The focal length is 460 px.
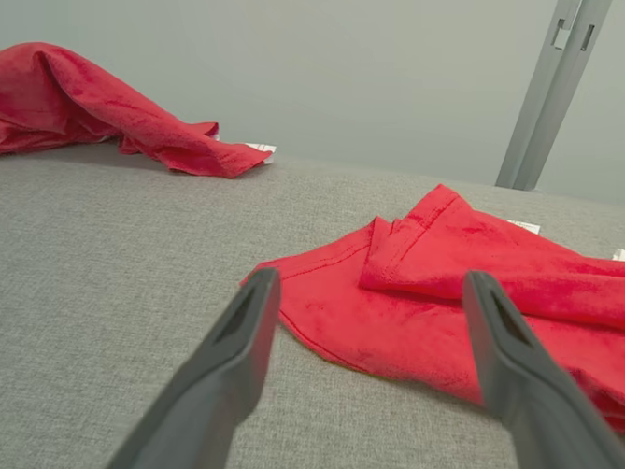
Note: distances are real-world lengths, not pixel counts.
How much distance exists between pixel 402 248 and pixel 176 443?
23.1 centimetres

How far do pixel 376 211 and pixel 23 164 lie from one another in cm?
28.3

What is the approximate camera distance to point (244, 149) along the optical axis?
395 mm

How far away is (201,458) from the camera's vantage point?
6.7 centimetres

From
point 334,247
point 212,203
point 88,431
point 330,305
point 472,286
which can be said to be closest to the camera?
point 472,286

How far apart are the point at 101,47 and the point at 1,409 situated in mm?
650

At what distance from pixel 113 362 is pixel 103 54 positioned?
2.083ft

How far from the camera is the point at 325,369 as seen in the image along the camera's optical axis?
8.67 inches

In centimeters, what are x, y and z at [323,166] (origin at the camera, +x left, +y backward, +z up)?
(-1.2, -43.9, 6.4)

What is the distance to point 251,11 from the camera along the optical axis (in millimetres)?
660

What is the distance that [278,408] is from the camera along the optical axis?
20.2 cm

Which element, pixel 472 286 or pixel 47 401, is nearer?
pixel 472 286

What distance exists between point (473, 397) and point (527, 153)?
0.63 metres

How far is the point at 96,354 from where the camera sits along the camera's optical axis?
219 mm

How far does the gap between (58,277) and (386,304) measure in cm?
18.4

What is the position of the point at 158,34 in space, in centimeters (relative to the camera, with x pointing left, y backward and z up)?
(22.2, -69.1, 29.0)

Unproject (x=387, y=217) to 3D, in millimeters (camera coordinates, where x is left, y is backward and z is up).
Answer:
(-58, -350, 13)

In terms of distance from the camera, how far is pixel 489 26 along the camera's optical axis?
63.3cm

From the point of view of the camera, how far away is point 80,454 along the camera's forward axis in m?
0.18

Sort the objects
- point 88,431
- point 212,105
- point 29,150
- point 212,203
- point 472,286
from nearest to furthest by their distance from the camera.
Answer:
point 472,286
point 88,431
point 212,203
point 29,150
point 212,105

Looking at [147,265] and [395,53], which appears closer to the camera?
[147,265]

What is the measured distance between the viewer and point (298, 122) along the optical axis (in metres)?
0.74

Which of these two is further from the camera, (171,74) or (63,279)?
(171,74)
